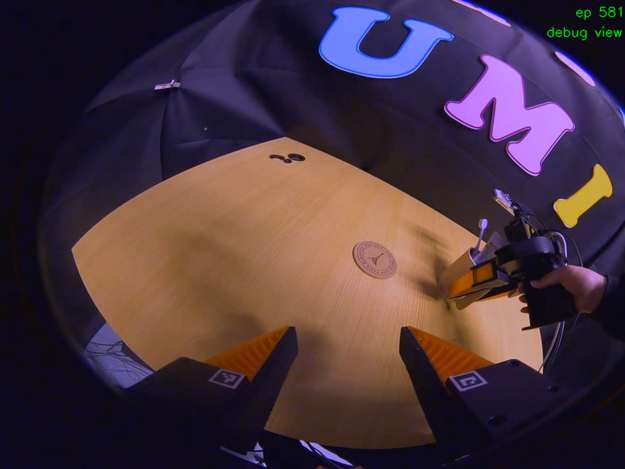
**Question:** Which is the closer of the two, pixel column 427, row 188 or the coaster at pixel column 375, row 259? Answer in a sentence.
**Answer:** The coaster at pixel column 375, row 259 is in front.

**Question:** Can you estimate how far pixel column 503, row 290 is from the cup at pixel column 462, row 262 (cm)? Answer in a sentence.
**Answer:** That's roughly 11.6 centimeters.

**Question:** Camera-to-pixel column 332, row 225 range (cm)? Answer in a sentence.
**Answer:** Pixel column 332, row 225 sits about 41.7 centimeters away.

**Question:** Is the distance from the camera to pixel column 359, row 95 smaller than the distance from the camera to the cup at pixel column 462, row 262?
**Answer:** No

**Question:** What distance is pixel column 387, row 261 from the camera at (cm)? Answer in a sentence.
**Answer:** I'd say 37.8 centimeters.

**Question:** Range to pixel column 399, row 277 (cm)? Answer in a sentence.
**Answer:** It's 35.8 centimeters away.

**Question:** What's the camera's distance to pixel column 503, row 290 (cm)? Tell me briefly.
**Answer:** Close to 21.8 centimeters.

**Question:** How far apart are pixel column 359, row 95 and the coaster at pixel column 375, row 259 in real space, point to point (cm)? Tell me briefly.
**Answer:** approx 51.4 centimeters

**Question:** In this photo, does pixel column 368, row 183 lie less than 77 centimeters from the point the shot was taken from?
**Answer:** Yes

